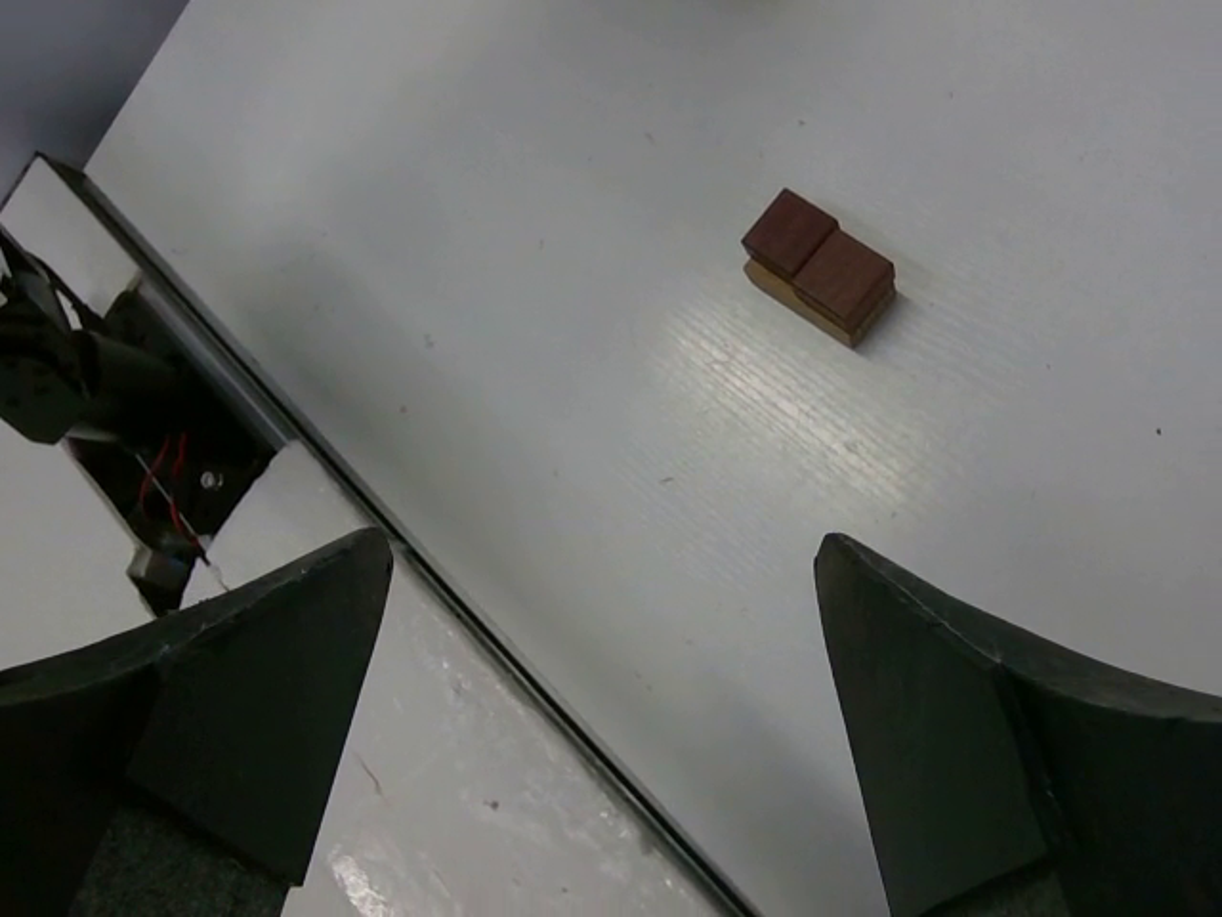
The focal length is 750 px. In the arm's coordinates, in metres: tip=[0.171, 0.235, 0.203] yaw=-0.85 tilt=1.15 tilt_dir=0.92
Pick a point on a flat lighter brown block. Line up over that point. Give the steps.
Flat lighter brown block: at (825, 321)
Spot straight below the gripper: (799, 595)
Offset right in the image ≈ 0.020 m
Offset up in the image ≈ 0.112 m
Image right, in the arm's axes = (cos(yaw), sin(yaw)) = (cos(-0.85), sin(-0.85)) = (0.660, -0.751)
Image up, in the arm's axes = (-sin(yaw), cos(yaw)) = (0.751, 0.660)
Move = offset right × image right + offset up × image up = 0.020 × (0.660, -0.751) + 0.112 × (0.751, 0.660) = (0.097, 0.059) m
New position = tip + move = (0.171, 0.235) + (0.097, 0.059) = (0.268, 0.294) m
Length of the move = √(0.097² + 0.059²) = 0.114 m
Lined up already (within 0.02 m)? 0.114 ≥ 0.02, so no
